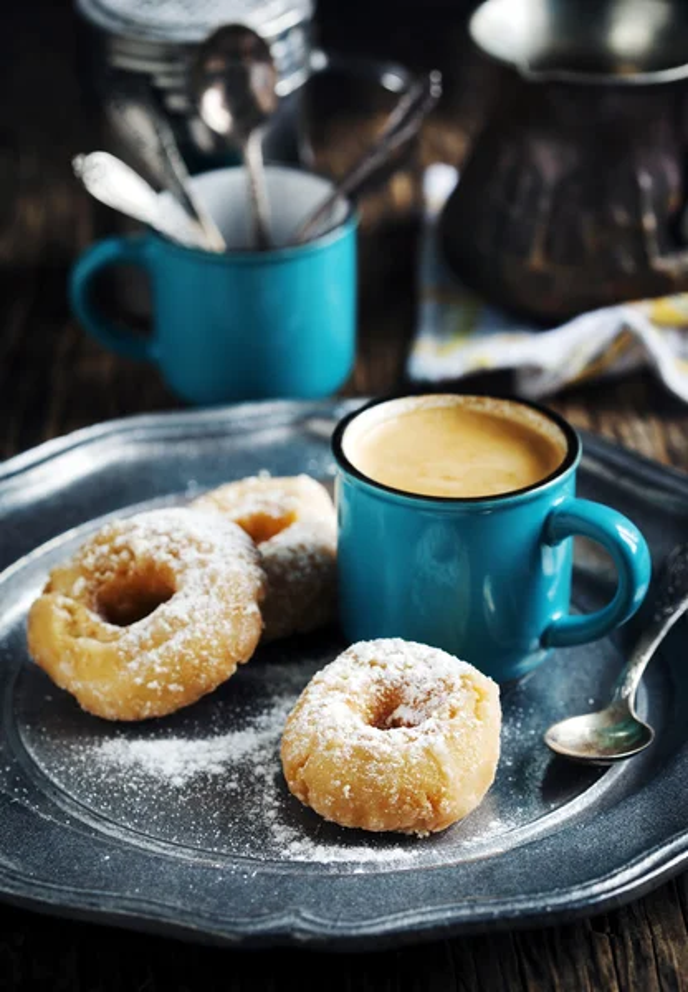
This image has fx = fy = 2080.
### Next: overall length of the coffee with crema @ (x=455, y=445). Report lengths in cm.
roughly 6.3 centimeters

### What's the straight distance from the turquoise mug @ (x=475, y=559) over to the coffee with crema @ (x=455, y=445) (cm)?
roughly 4.4 centimeters

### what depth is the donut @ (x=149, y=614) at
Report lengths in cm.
roughly 58.9 centimeters

